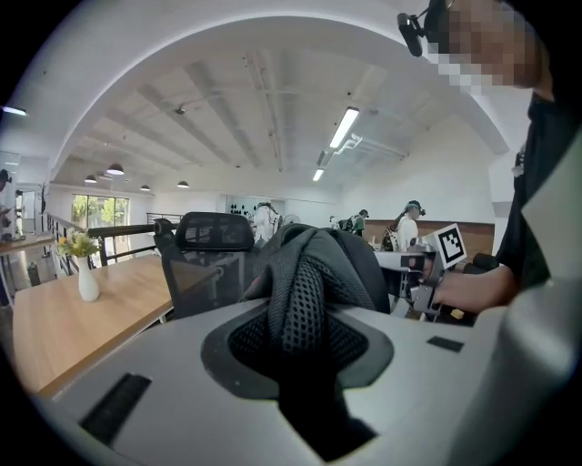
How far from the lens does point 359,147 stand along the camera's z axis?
2.46m

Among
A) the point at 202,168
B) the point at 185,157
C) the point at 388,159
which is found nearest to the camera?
the point at 388,159

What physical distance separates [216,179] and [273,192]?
9.323 ft

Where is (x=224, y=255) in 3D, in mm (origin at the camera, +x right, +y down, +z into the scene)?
(-345, 116, 652)

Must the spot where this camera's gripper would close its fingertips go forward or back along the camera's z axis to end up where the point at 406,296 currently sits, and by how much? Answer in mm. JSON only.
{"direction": "forward", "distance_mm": 108}

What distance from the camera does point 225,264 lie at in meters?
0.65

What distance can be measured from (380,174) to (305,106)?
8.597ft

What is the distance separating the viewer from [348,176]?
5.37 m

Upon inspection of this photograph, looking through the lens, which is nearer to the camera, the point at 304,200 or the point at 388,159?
the point at 388,159

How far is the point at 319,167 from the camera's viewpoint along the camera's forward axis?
4.05 m

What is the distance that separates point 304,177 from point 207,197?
15.456 feet

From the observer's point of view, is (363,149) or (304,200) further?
(304,200)

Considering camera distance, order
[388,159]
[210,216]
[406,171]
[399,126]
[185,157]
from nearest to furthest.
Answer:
1. [210,216]
2. [399,126]
3. [406,171]
4. [388,159]
5. [185,157]

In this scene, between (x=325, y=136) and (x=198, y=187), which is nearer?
(x=325, y=136)

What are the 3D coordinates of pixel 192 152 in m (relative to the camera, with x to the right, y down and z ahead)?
(-4.095, -3.286, 4.438)

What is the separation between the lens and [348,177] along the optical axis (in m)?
5.43

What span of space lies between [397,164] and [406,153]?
35.7 centimetres

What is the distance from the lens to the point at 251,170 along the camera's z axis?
6033 millimetres

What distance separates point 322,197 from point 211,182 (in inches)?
211.98

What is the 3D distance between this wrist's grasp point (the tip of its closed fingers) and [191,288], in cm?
70.5

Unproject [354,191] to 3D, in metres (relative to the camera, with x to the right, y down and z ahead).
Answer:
(2.394, -1.580, 4.934)

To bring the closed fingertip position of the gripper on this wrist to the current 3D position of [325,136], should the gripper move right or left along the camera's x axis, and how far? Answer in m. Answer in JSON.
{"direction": "right", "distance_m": 0.861}

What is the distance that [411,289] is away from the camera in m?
0.20

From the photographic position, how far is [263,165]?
599.1 centimetres

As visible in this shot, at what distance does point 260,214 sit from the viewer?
2125 millimetres

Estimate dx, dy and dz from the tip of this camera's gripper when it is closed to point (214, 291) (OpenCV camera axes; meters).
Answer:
(-0.405, 0.249, 0.504)

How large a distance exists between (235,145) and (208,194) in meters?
2.85
